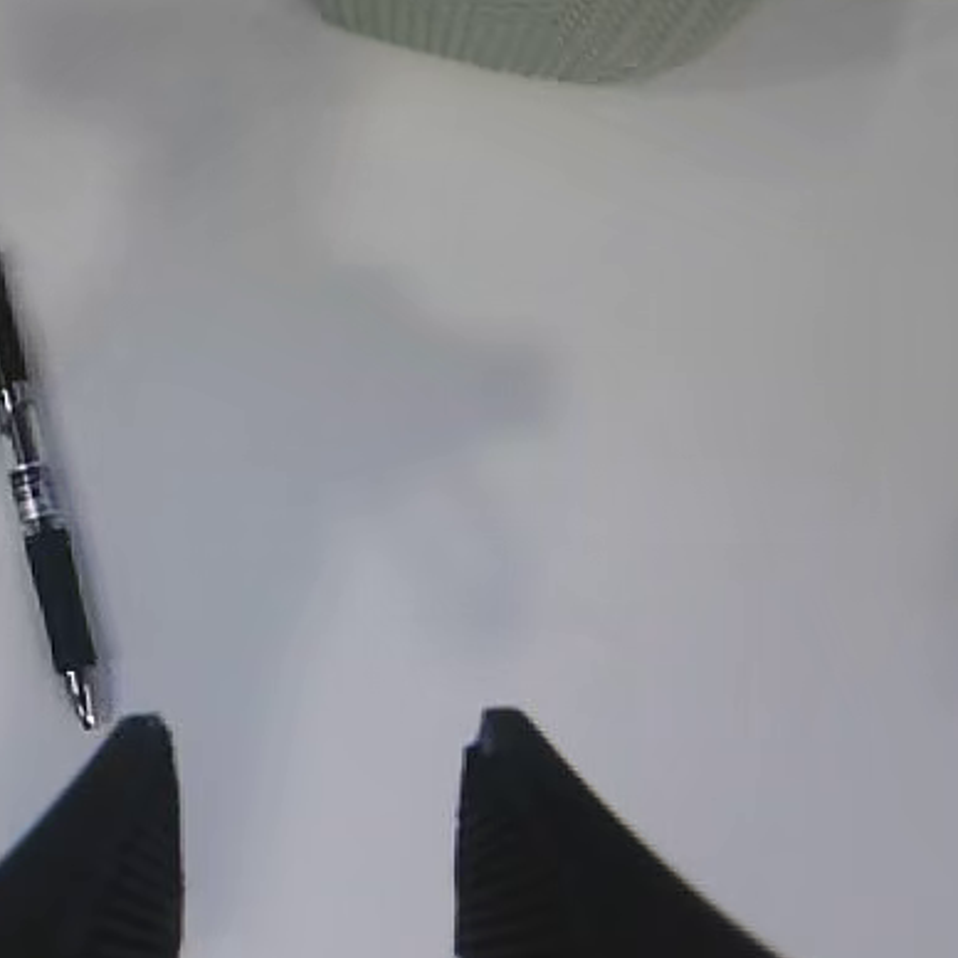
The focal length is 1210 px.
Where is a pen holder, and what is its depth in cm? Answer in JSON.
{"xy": [586, 16], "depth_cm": 30.7}
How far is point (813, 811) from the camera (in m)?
0.331
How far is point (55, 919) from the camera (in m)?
0.080
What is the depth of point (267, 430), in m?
0.343
